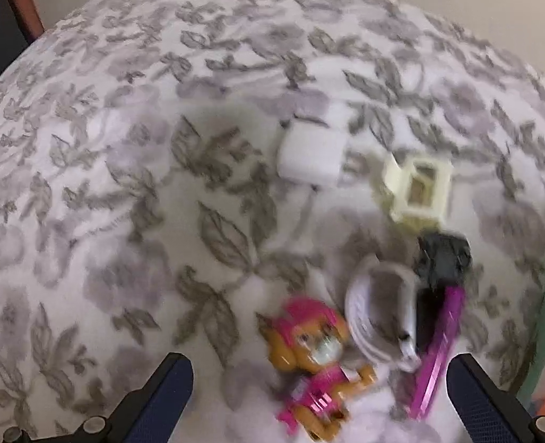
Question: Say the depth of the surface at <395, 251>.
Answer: ~20.4 cm.

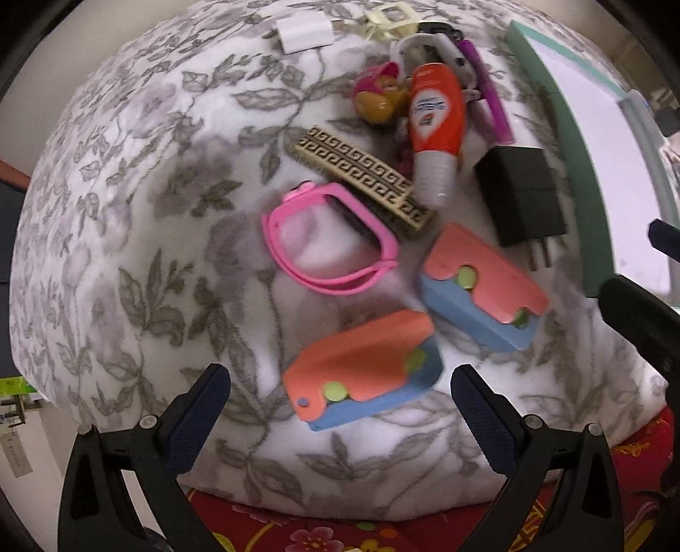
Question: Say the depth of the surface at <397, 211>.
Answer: ~11.4 cm.

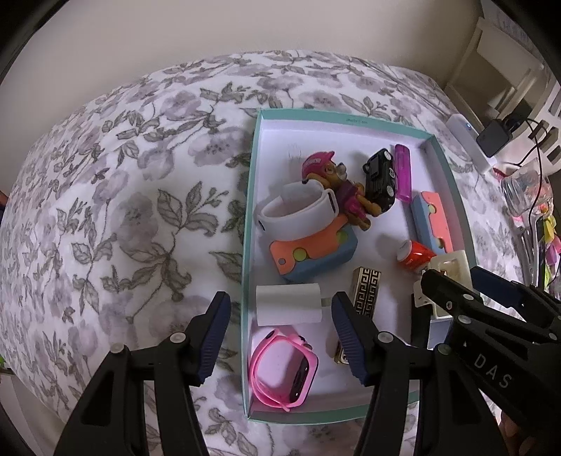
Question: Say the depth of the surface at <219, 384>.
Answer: ~14.9 cm.

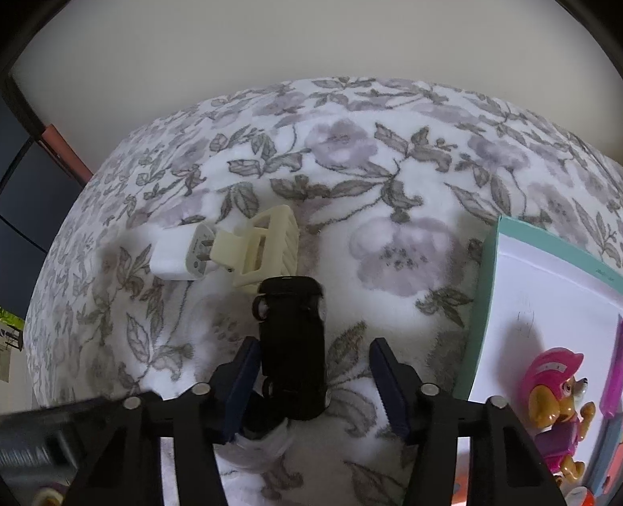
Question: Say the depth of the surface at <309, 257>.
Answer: ~15.8 cm.

